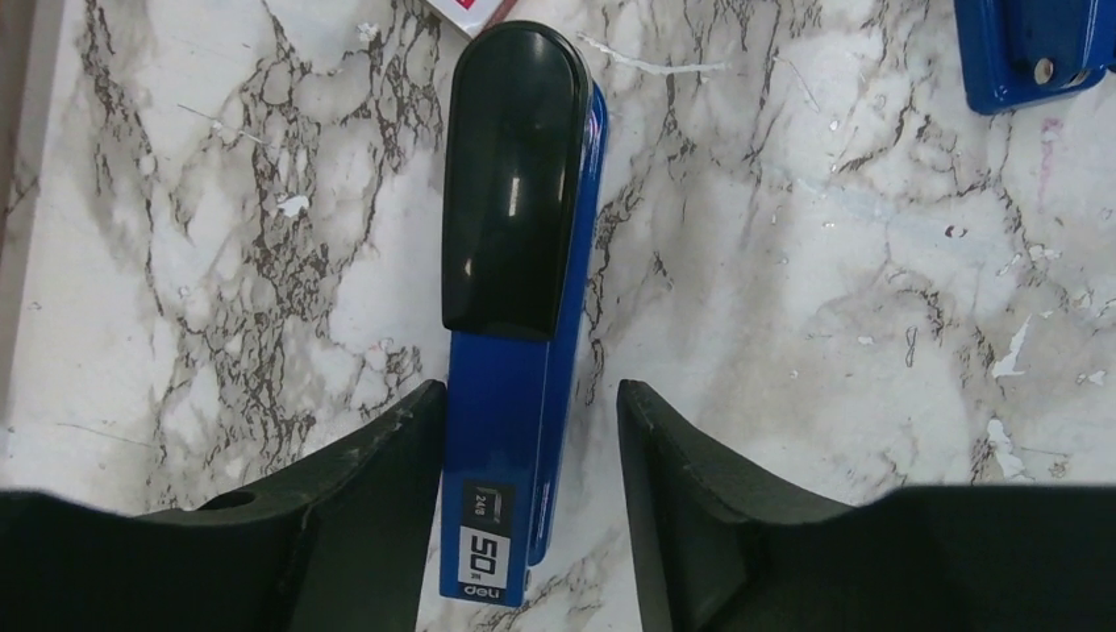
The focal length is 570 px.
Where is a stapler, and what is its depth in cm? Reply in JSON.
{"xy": [528, 117], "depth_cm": 11.1}
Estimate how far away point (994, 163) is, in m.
0.164
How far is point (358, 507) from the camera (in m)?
0.082
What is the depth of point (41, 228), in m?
0.178
